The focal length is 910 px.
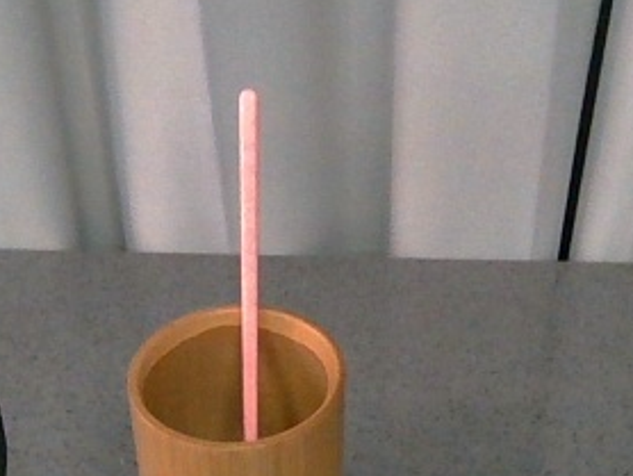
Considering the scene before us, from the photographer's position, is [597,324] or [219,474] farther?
[597,324]

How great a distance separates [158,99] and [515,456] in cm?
31.5

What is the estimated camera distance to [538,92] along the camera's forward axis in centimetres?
58.1

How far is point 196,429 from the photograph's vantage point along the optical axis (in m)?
0.381

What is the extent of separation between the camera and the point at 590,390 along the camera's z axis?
530 mm

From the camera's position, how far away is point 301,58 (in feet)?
1.942

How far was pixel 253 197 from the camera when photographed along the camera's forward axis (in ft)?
1.191

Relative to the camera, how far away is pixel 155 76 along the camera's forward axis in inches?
23.01

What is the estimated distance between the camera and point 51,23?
1.970 ft

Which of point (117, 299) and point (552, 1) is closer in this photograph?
point (552, 1)

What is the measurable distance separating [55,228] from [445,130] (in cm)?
29.2

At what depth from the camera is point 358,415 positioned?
510 millimetres

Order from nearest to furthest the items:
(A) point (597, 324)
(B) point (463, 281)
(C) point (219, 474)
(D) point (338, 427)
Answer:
1. (C) point (219, 474)
2. (D) point (338, 427)
3. (A) point (597, 324)
4. (B) point (463, 281)

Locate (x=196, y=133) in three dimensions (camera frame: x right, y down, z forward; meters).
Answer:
(-0.080, -0.070, 0.602)

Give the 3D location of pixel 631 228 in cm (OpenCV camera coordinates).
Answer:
(21.9, -0.7, 63.7)

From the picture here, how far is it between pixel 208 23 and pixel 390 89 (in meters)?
0.138

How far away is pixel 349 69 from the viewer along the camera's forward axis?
2.021ft

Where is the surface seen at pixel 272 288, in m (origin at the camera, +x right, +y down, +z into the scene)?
(-0.031, 0.034, 0.618)

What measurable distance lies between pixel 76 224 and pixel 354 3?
266mm

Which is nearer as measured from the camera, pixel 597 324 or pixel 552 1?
pixel 552 1

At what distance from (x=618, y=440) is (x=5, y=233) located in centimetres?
43.8

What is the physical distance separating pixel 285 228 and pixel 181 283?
0.089m

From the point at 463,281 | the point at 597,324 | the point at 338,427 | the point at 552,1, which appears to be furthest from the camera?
the point at 463,281
